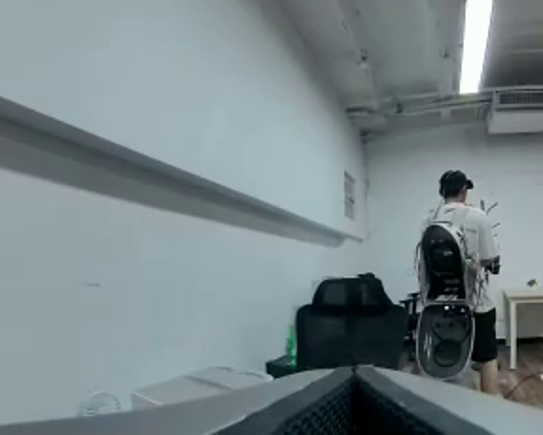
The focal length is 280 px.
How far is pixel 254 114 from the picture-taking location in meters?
1.83

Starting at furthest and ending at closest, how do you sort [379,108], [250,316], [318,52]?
[379,108] > [318,52] > [250,316]

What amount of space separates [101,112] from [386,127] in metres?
3.81

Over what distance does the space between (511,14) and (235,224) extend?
3176 millimetres

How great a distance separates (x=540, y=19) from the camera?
170.6cm

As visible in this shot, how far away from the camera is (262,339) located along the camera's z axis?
6.310 ft

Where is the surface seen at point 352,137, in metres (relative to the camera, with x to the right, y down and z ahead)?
(1.061, -1.103, 3.693)

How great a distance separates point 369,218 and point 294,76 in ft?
7.90

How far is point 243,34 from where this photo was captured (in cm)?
172.9

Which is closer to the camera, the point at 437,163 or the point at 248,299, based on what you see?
the point at 248,299

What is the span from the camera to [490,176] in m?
3.09

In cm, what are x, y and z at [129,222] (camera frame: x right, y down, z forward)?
(-61.2, 1.7, 124.1)

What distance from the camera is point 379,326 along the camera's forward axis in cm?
112.3

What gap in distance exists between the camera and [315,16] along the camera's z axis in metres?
2.21

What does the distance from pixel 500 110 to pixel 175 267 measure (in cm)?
364.7

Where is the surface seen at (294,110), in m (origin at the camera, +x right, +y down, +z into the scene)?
(0.160, -0.870, 2.281)

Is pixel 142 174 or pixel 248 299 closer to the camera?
pixel 142 174

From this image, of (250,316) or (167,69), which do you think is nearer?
(167,69)

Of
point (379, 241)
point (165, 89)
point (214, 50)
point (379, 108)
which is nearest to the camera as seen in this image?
point (165, 89)

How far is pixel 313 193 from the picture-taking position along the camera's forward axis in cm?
250.0

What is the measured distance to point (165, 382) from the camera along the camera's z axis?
0.60 meters

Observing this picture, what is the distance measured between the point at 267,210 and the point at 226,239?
1.529 ft

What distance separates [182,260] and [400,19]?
8.925 ft
